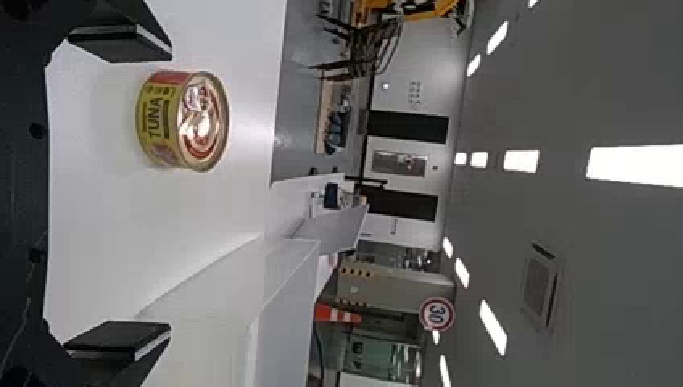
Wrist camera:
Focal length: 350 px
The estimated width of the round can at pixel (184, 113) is 7.4 centimeters.
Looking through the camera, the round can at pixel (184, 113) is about 24.6 centimeters away.
